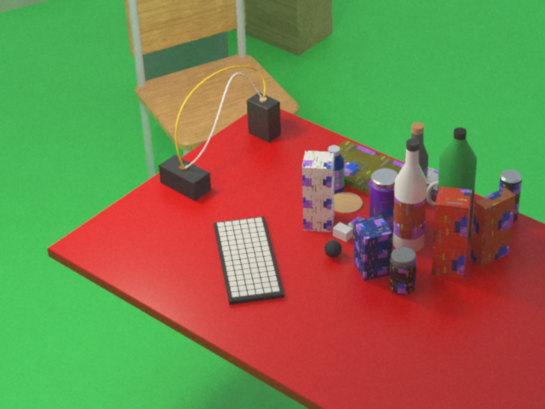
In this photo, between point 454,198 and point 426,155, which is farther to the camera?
point 426,155

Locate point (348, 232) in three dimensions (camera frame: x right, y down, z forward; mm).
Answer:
(187, 68, 3137)

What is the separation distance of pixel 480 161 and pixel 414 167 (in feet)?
5.850

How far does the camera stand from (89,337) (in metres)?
4.027

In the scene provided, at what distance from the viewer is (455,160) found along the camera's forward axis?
2976 mm

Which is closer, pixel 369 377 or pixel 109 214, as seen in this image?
pixel 369 377

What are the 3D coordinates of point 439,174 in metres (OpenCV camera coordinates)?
(0.396, -0.072, 3.028)

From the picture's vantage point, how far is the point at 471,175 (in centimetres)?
300.0

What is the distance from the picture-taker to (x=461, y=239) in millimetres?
2953

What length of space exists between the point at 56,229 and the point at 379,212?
167.9cm

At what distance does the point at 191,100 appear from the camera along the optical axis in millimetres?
4246

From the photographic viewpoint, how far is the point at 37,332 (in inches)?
159.57

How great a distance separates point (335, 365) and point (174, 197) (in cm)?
73.8

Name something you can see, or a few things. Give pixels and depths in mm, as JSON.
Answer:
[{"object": "coaster", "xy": [347, 203], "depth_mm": 3263}, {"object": "jar", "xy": [403, 271], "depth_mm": 2933}]

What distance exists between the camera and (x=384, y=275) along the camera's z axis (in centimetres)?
303.7

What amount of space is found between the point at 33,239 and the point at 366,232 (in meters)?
1.793

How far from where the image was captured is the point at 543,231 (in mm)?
3154

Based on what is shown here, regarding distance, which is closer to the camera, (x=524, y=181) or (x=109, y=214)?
(x=109, y=214)
